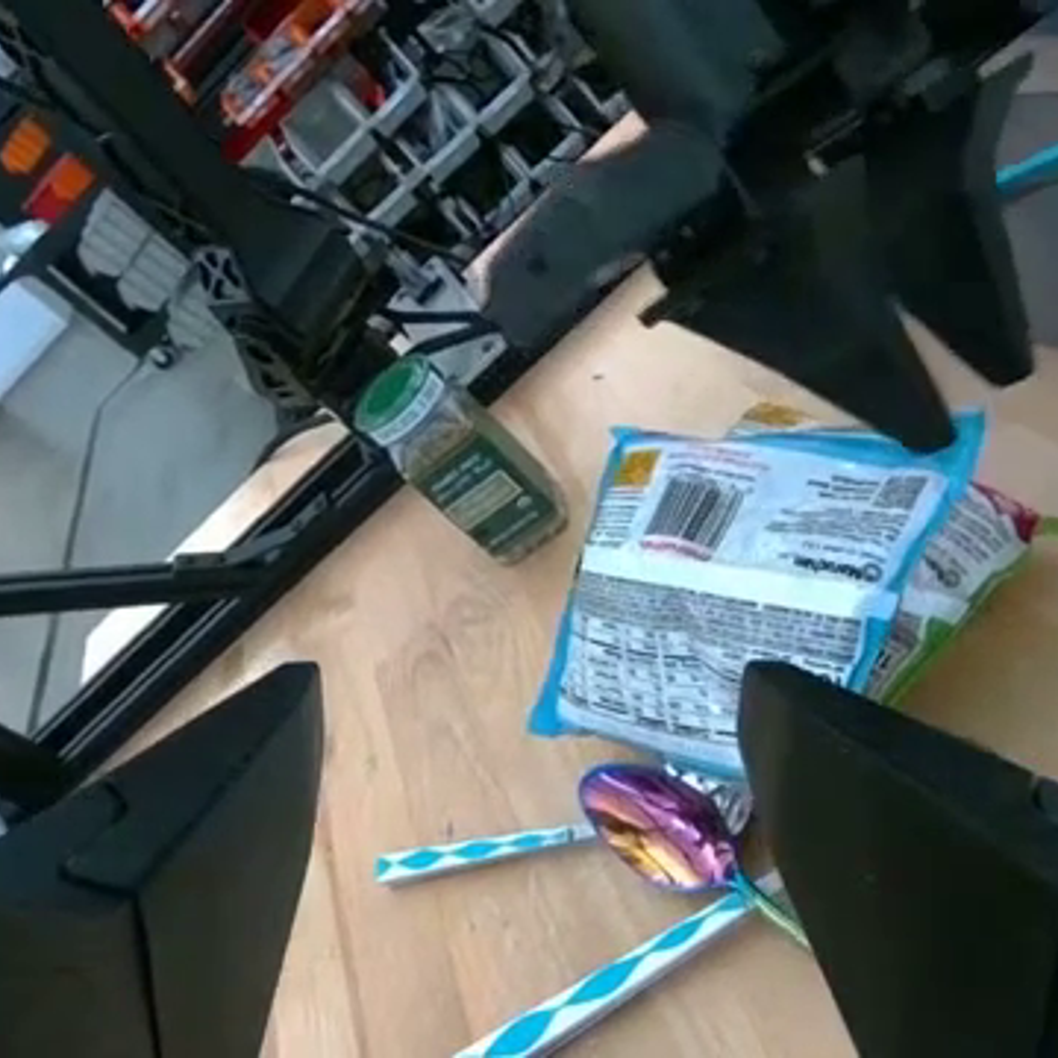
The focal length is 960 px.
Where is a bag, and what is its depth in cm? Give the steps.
Position in the image: (756, 574)
Endpoints: (701, 780), (802, 430)
Apparent size = sqrt((802 - 701)^2 + (780 - 430)^2) = 364 px
Physical size ≈ 11.0 cm
Distance = focal length * physical size / apparent size = 960 * 11.0 / 364 = 29.0 cm
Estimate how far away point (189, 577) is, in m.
0.602
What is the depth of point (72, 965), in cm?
5.0
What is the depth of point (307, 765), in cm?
9.6
